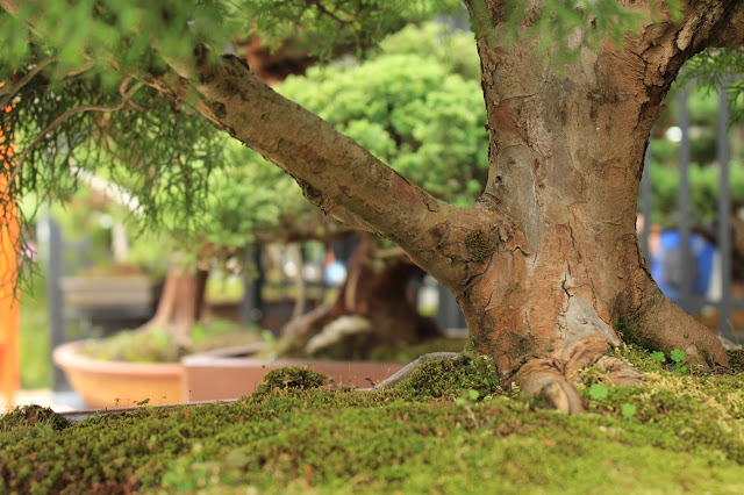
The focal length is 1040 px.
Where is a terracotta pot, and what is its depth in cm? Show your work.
Position in the image: (251, 372)
Edge pixels: (184, 374), (405, 365)
Apparent size = sqrt((405 - 184)^2 + (374 - 365)^2) = 221 px
Real size: about 35.7 cm
Depth = focal length * real size / apparent size = 1040 * 35.7 / 221 = 168.0 cm
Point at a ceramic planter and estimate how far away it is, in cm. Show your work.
Position in the image: (120, 379)
Edge pixels: (55, 363), (183, 391)
Apparent size = sqrt((183 - 55)^2 + (391 - 363)^2) = 131 px
Real size: about 23.2 cm
Depth = focal length * real size / apparent size = 1040 * 23.2 / 131 = 184.2 cm
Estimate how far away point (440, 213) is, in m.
1.119
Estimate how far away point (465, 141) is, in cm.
160.1
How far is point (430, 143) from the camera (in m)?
1.584
